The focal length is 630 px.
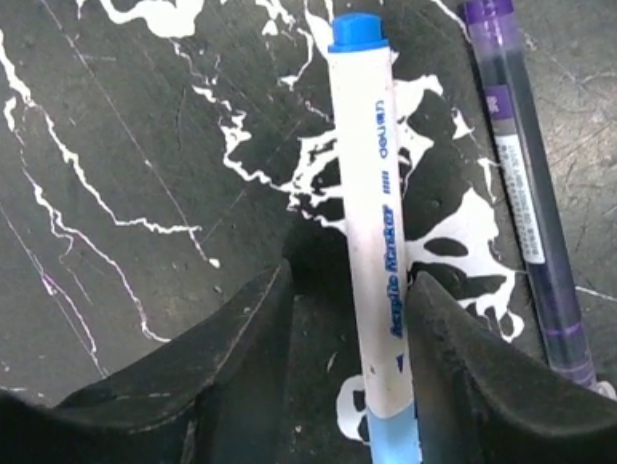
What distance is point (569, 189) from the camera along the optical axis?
0.137 m

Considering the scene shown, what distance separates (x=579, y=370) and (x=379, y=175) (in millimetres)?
67

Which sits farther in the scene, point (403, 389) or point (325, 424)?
point (325, 424)

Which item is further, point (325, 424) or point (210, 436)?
point (325, 424)

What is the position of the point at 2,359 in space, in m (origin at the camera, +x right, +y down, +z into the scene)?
(-0.082, 0.034, 0.175)

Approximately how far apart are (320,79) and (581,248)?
0.071m

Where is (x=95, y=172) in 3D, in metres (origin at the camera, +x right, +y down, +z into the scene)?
(-0.050, -0.014, 0.152)

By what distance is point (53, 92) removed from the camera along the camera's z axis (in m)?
0.146

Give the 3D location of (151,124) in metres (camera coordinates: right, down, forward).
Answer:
(-0.036, -0.025, 0.145)

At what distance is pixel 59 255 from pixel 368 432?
8.8 cm

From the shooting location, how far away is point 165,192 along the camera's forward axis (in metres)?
0.151

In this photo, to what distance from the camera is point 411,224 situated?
14.5 cm

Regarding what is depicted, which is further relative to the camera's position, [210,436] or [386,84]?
[386,84]

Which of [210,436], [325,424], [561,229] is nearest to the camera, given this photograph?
[210,436]

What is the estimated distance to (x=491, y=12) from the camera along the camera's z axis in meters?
0.120

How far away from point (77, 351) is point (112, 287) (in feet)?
0.074

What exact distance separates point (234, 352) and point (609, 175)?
9.3cm

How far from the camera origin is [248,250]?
0.153m

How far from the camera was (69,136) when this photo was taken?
149 mm

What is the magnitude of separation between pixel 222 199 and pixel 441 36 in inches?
2.44

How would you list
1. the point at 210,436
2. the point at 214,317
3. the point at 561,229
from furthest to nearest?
the point at 561,229, the point at 214,317, the point at 210,436

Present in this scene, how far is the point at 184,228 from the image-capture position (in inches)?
6.04

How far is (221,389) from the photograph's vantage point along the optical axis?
0.079m
